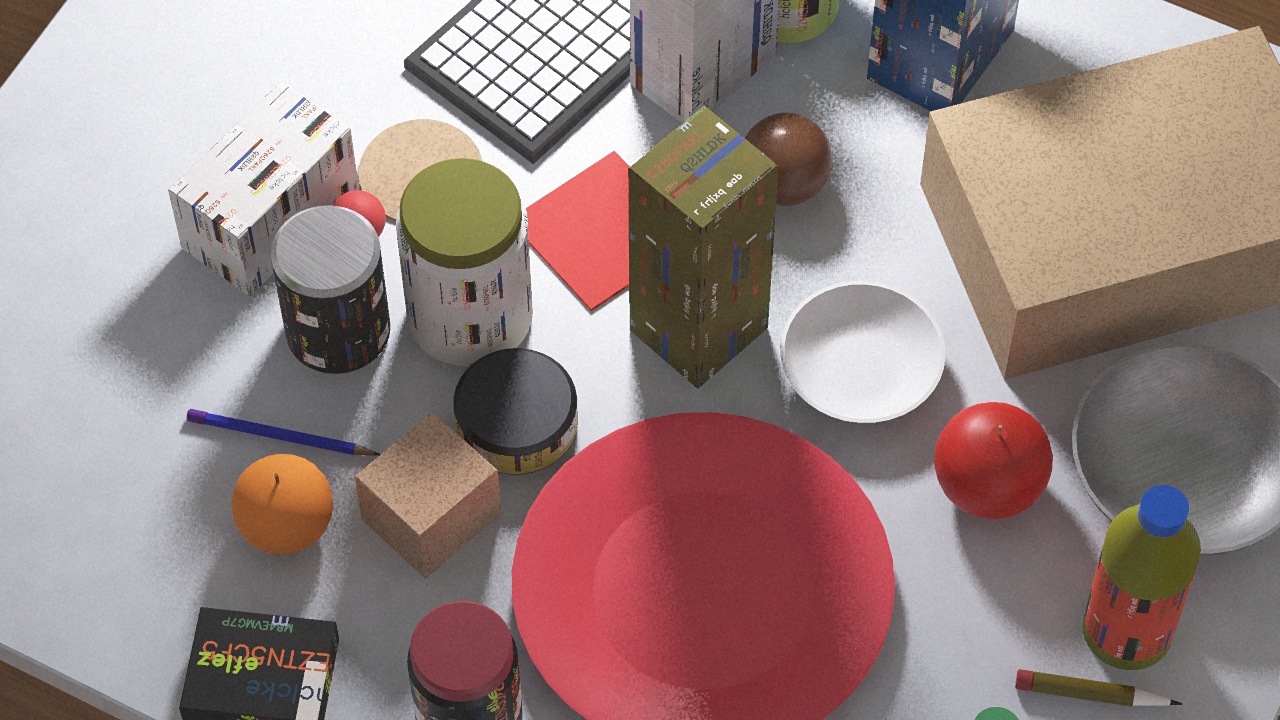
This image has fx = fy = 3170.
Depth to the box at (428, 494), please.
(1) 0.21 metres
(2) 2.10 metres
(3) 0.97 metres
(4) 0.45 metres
(2)
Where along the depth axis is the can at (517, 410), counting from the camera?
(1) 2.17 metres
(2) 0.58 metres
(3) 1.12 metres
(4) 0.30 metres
(1)
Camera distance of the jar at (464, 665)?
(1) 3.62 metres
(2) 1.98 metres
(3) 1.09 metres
(2)
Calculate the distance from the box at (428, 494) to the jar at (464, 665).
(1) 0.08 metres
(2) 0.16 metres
(2)
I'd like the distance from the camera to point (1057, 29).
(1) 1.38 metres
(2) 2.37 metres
(2)
